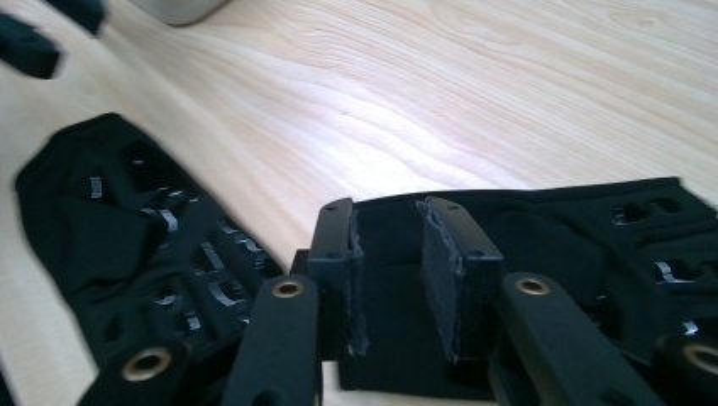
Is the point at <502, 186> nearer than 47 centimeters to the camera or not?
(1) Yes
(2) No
(1)
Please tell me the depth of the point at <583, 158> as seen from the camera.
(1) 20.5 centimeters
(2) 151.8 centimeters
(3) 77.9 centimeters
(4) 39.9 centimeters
(1)
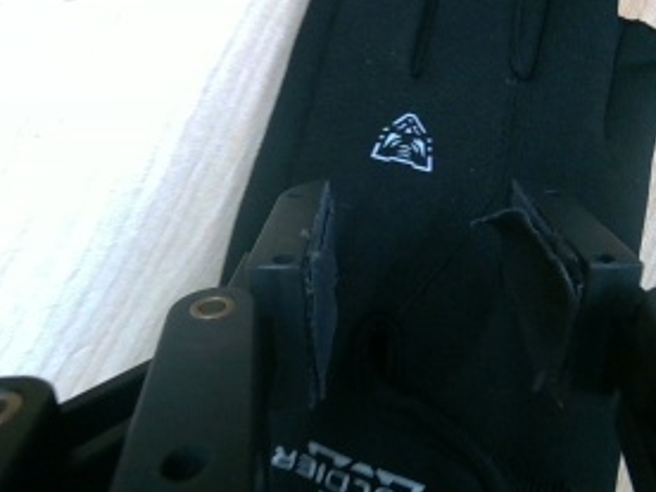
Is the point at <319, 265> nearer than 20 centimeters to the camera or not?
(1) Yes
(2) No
(1)
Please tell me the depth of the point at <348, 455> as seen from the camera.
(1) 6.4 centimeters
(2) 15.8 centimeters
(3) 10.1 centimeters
(3)
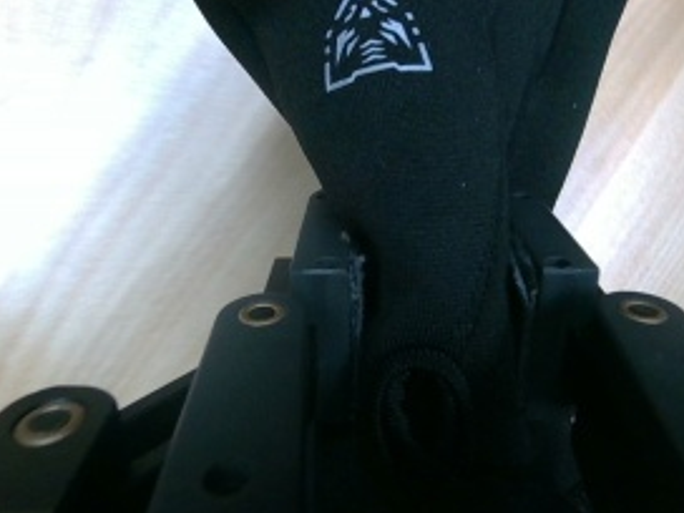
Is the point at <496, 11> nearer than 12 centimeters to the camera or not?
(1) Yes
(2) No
(1)
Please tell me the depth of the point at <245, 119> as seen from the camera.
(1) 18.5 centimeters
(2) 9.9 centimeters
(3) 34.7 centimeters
(1)
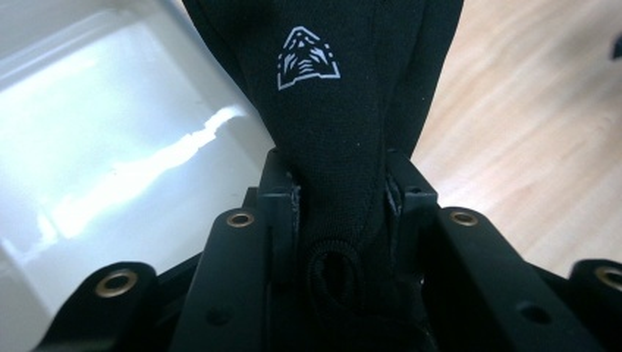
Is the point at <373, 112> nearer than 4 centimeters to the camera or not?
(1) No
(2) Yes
(1)
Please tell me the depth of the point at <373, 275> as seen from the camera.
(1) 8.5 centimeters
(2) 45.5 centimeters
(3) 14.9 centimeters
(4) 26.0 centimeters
(1)
